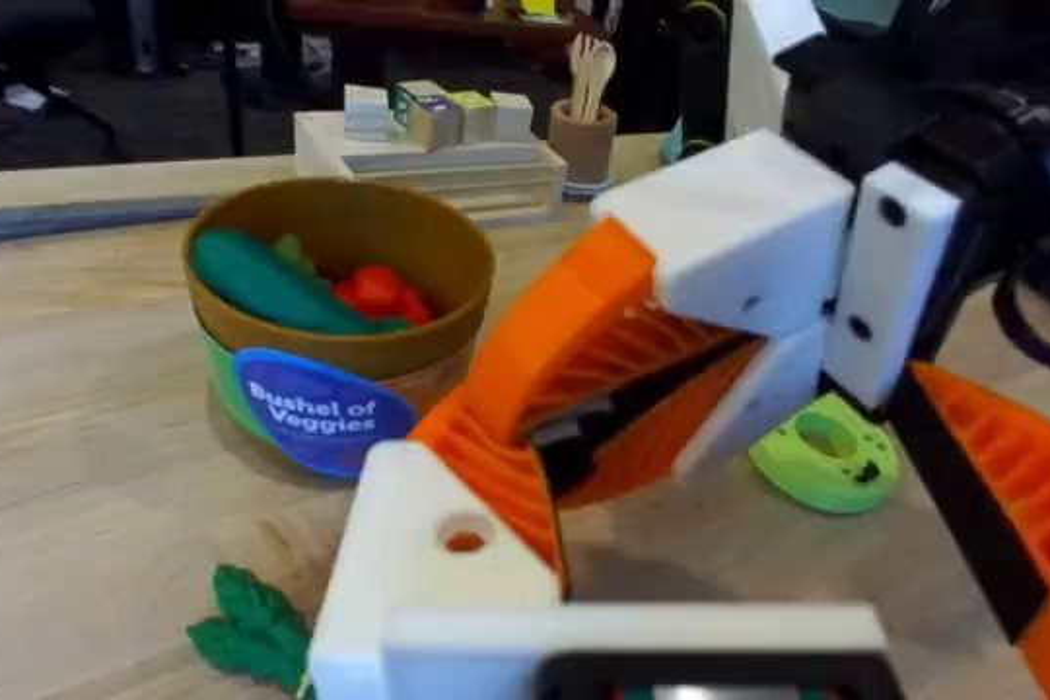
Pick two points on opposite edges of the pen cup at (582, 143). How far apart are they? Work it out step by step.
Physical size ≈ 5.5 cm
Opposite edges: (549, 139), (611, 147)
Apparent size = √((611 − 549)² + (147 − 139)²) = 63 px
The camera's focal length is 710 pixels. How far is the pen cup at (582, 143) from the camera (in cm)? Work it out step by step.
Depth = focal length × physical size ÷ apparent size = 710 × 5.5 ÷ 63 = 62.0 cm
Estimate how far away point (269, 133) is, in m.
2.356
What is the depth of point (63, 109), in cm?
221.9
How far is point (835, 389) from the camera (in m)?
0.212
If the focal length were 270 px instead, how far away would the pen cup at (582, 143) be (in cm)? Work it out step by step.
Depth = focal length × physical size ÷ apparent size = 270 × 5.5 ÷ 63 = 23.6 cm
